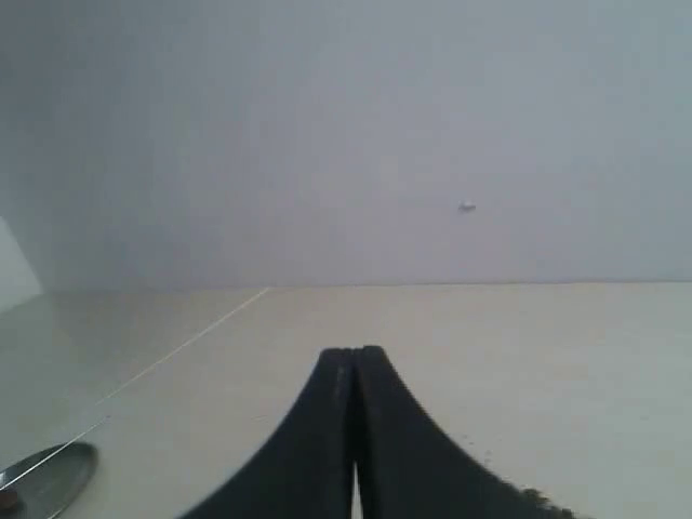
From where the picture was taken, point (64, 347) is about 1.18 m away.
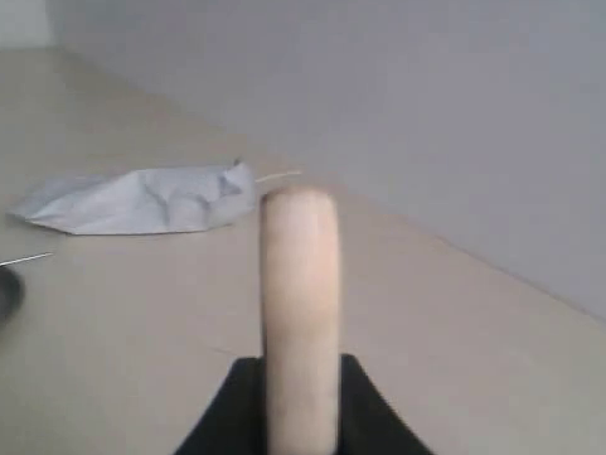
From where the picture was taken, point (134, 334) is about 0.60 m away.
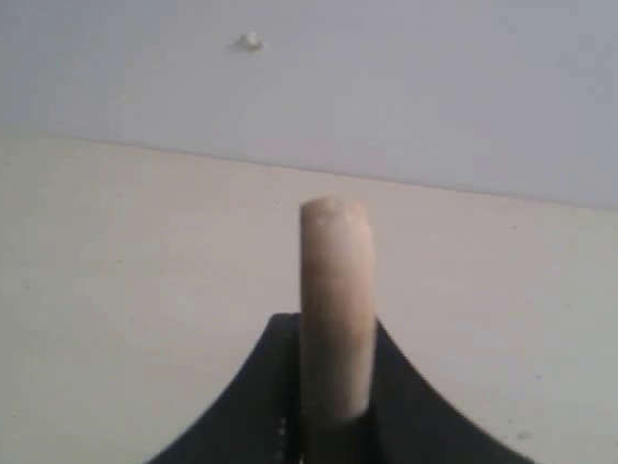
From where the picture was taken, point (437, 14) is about 0.47 m away.
